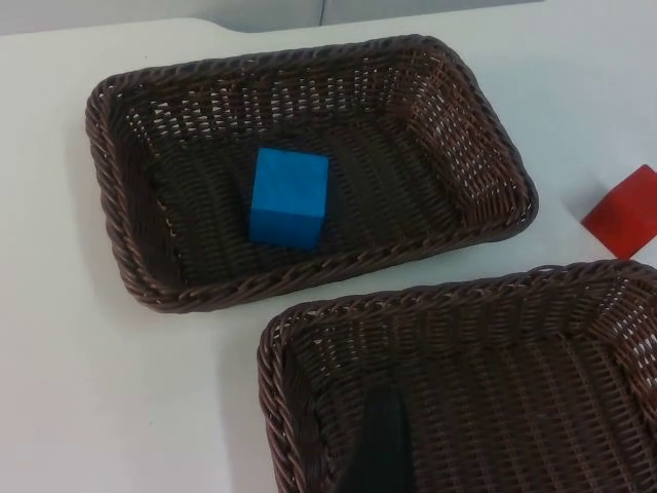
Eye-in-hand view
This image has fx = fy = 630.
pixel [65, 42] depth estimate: 54.8 centimeters
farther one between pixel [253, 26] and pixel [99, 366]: pixel [253, 26]
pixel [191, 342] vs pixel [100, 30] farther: pixel [100, 30]
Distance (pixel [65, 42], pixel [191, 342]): 30.1 centimeters
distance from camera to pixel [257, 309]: 45.1 centimeters
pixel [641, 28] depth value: 68.7 centimeters
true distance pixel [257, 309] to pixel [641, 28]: 53.7 centimeters
